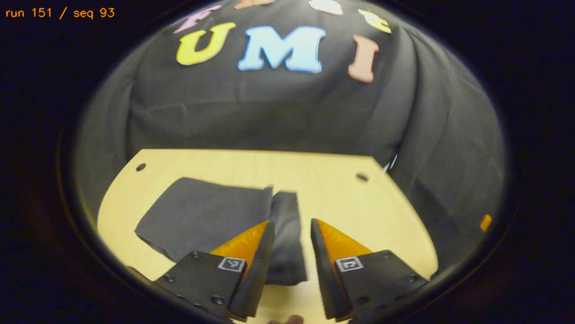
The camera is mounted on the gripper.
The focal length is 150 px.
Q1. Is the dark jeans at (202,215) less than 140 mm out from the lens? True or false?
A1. false

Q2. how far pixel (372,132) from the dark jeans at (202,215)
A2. 873 mm

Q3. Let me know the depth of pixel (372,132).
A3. 707 mm

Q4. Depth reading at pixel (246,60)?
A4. 494 mm

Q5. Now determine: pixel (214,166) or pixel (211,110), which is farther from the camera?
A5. pixel (211,110)

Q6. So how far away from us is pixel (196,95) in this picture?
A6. 572 mm

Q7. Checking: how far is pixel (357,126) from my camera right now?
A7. 695 mm

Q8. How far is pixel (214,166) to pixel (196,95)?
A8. 484 mm

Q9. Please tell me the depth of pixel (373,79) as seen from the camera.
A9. 532 mm

